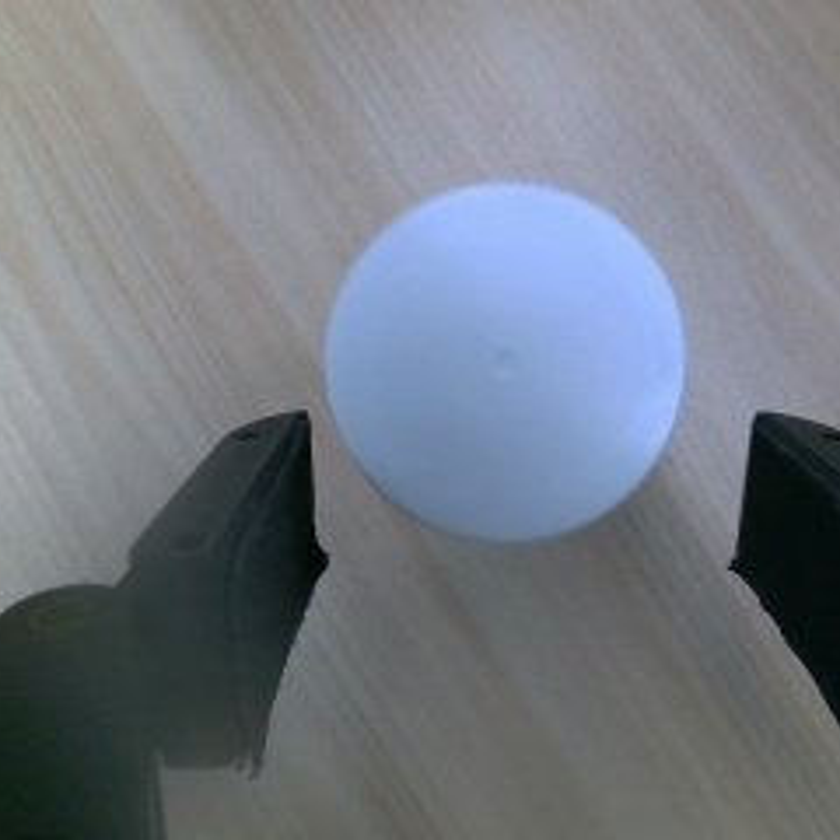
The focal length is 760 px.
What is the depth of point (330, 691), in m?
0.145
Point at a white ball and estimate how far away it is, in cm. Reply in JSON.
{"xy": [505, 327], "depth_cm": 8.5}
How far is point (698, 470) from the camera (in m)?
0.141
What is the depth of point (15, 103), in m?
0.141
